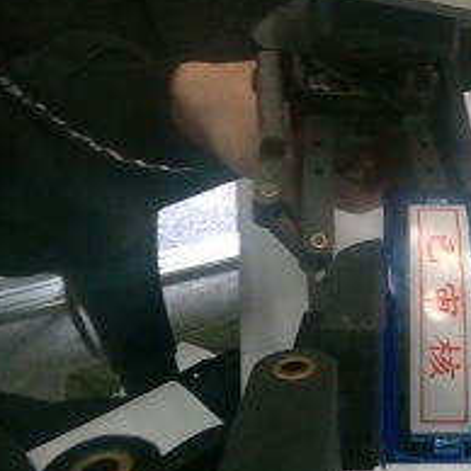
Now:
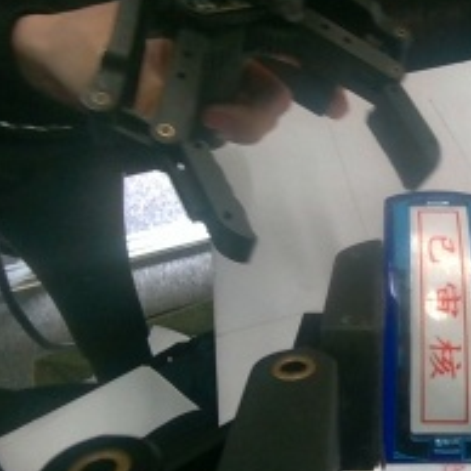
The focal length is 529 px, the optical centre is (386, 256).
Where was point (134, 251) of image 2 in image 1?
[164, 268]
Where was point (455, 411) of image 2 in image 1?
moved
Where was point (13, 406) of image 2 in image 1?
[49, 417]
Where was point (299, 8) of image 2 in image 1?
moved
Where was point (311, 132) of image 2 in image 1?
hidden
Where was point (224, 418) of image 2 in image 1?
hidden
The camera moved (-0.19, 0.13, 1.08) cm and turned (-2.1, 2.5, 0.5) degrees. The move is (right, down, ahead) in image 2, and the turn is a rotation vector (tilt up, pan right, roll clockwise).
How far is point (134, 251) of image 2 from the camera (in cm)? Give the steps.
In image 1: (164, 268)
Lens distortion: small
With the camera's turn undone = (164, 268) rotated by (2.1, -2.5, -0.5) degrees = (136, 251)
Parallax in x = 136 - 134 = 2 px, too small to triangulate
Depth ≈ 141.1 cm
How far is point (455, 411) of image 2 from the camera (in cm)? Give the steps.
In image 1: it moved, so can't triangulate
Depth ≈ 8.6 cm
